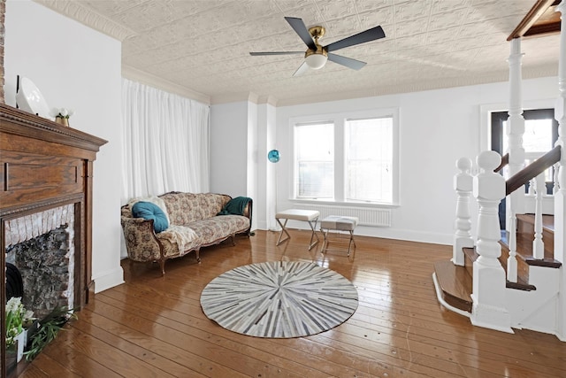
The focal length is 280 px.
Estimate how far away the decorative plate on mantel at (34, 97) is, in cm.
221.3
